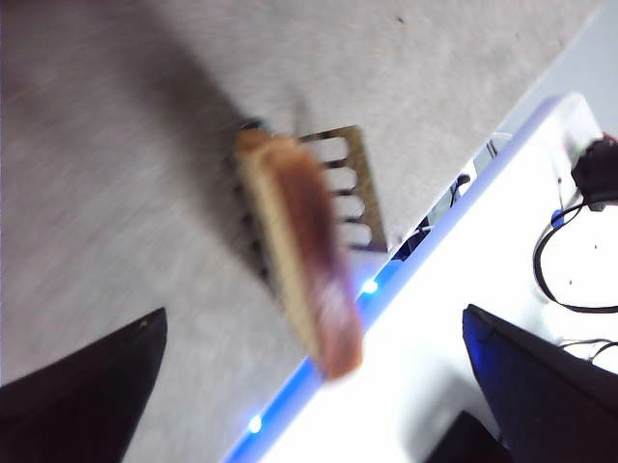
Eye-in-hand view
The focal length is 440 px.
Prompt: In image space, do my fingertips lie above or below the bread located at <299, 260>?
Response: below

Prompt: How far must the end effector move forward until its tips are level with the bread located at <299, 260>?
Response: 0.063 meters

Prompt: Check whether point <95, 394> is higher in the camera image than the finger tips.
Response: no

